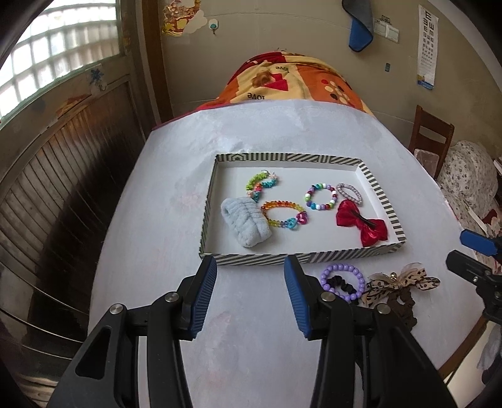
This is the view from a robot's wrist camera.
1. If the picture were mirrored vertically, on which side of the red bow at (x=361, y=224) would the light blue scrunchie show up, left or right?
Left.
2. If the leopard bow at (x=398, y=282) were moved halfway toward the light blue scrunchie, would it then be right of the light blue scrunchie in the camera's view?
Yes.
